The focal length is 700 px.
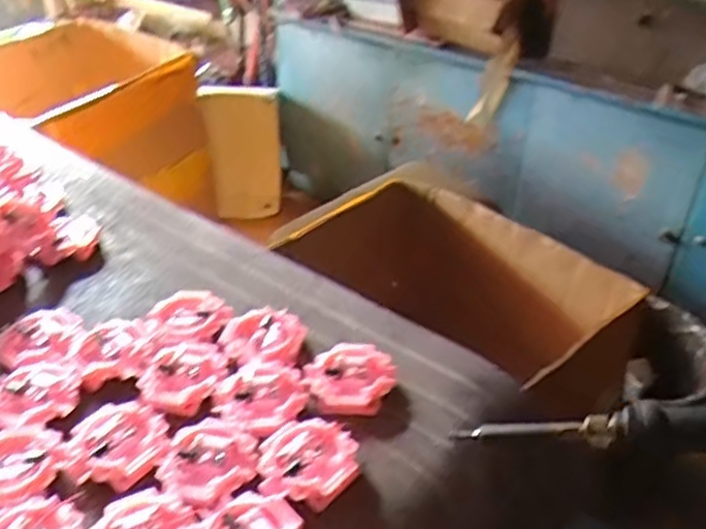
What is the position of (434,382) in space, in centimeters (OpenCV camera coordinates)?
(5.3, 7.7, 45.2)

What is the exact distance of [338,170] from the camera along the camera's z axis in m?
1.756

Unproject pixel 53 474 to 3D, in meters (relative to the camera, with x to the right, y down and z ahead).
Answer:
(-0.165, 0.116, 0.385)

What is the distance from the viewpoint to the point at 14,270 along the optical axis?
538 millimetres

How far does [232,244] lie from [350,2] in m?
1.132

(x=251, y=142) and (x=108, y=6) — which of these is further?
(x=108, y=6)

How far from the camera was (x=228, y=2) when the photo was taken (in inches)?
67.90

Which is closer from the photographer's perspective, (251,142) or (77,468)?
(77,468)

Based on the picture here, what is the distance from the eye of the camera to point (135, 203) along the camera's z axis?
63.4 cm

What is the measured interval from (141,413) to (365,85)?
1233mm

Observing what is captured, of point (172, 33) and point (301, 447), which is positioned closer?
point (301, 447)

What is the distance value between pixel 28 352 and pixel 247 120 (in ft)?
4.325

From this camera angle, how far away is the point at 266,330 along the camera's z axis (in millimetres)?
477

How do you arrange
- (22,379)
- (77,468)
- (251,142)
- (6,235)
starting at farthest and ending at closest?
(251,142) → (6,235) → (22,379) → (77,468)

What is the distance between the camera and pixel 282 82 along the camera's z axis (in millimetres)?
1757

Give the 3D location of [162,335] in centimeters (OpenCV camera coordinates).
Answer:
(-12.9, 4.8, 47.2)

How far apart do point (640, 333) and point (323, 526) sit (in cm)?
87.2

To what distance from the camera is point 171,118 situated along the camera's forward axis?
1449 millimetres

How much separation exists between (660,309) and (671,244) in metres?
0.285

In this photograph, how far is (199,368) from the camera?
0.444 m

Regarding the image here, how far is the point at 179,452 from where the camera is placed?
39.0 centimetres

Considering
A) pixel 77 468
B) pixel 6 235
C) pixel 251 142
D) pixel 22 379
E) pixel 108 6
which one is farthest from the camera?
pixel 108 6

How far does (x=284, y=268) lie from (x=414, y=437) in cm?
19.0
